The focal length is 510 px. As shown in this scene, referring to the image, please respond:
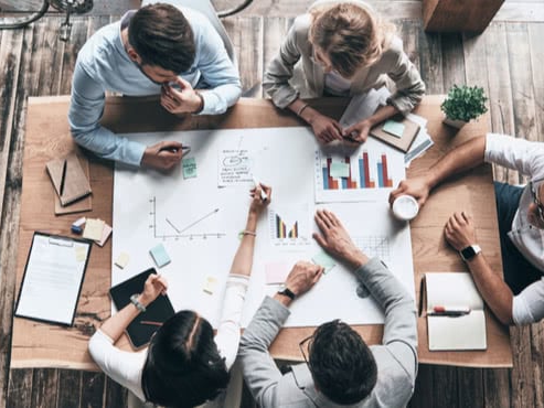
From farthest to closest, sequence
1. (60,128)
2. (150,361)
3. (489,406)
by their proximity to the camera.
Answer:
(489,406), (60,128), (150,361)

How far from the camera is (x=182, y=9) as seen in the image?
179 centimetres

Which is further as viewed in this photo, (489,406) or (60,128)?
(489,406)

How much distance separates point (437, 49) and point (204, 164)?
5.35ft

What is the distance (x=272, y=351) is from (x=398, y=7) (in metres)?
2.06

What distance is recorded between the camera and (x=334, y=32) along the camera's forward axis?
1.59 meters

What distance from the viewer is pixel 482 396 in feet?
7.94

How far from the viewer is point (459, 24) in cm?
268

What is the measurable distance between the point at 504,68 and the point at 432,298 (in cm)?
164

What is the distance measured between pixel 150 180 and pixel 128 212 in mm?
136

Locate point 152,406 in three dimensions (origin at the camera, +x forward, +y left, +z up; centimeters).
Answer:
(188, 44, -75)

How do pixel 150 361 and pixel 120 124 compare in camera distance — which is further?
pixel 120 124

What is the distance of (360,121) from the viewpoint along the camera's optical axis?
184 cm

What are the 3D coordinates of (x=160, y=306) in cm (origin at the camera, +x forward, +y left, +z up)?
(170, 38, -34)

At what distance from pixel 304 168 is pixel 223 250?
1.34 ft

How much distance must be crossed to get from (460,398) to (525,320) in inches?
35.9

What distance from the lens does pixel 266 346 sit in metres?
1.64

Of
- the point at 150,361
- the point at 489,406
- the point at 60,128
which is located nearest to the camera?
the point at 150,361

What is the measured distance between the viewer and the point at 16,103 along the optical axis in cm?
266

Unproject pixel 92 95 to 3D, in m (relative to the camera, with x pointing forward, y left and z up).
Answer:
(1.67, 0.60, 0.36)

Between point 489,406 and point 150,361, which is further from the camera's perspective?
point 489,406

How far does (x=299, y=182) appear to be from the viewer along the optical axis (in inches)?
70.4

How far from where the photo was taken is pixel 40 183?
69.5 inches
